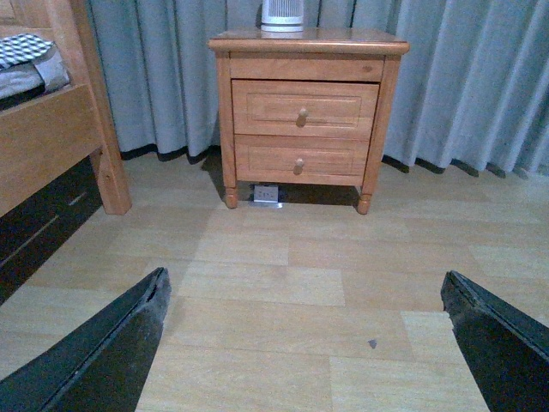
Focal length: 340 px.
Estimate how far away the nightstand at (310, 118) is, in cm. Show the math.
Physical span ~ 43.5 cm
Endpoints: (219, 115), (388, 122)
Span in pixels = sqrt((388 - 219)**2 + (122 - 115)**2) = 169 px
Depth = focal length * physical span / span in pixels = 340 * 43.5 / 169 = 87.5 cm
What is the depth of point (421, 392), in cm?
59.0
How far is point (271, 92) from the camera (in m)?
0.86
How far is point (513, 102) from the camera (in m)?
1.12
